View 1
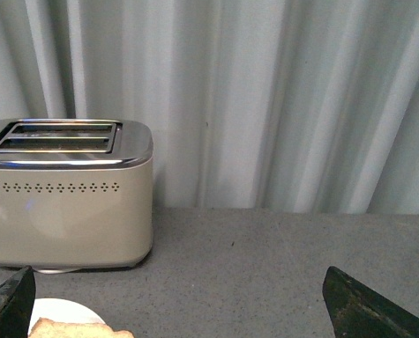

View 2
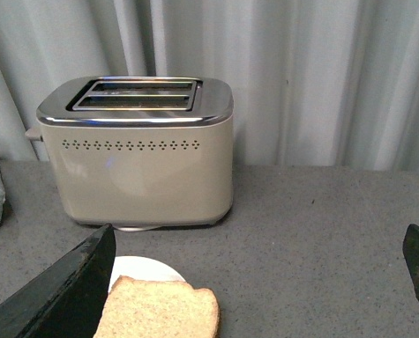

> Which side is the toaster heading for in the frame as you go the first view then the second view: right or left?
right
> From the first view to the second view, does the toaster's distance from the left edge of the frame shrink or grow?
grow
